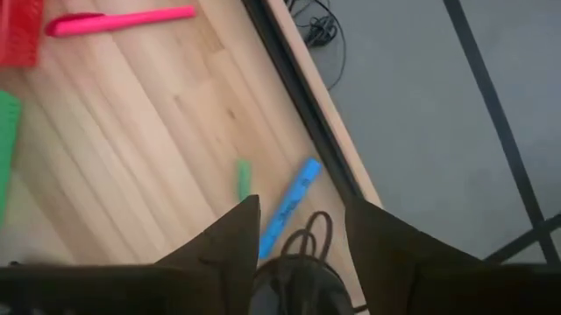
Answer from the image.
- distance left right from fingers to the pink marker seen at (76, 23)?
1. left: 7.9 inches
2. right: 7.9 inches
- 1
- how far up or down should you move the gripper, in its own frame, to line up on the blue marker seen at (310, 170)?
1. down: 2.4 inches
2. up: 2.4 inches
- 1
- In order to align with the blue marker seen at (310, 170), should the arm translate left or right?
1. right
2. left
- 1
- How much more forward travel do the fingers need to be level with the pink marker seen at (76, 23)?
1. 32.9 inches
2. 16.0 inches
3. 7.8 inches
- 3
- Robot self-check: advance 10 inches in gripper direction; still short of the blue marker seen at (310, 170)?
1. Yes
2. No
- 2
